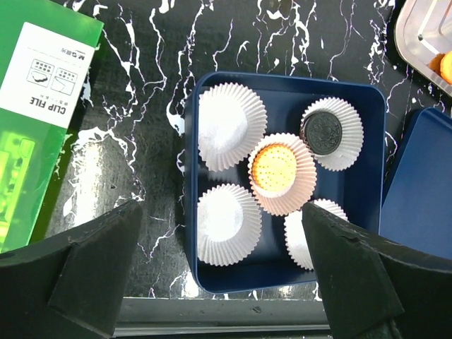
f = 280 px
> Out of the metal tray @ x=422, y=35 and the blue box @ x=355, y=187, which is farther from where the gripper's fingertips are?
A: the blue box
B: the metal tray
B
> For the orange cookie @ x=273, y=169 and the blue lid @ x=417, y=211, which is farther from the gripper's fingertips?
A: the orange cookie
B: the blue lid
B
